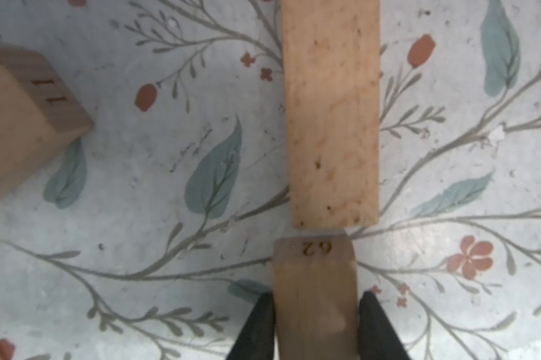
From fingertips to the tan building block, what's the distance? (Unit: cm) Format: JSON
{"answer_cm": 1.3}

